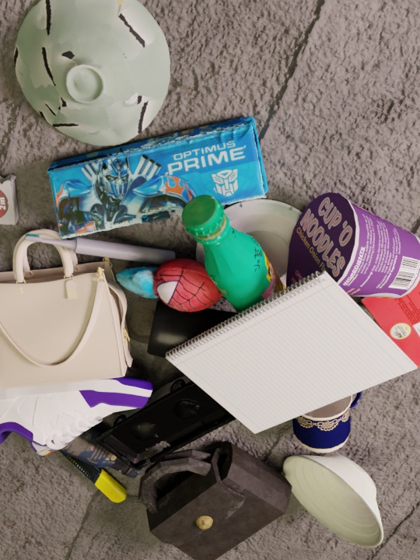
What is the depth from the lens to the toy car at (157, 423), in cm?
101.9
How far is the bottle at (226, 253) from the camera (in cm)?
81.8
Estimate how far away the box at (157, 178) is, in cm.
81.1
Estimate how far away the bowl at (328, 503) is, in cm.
107.5
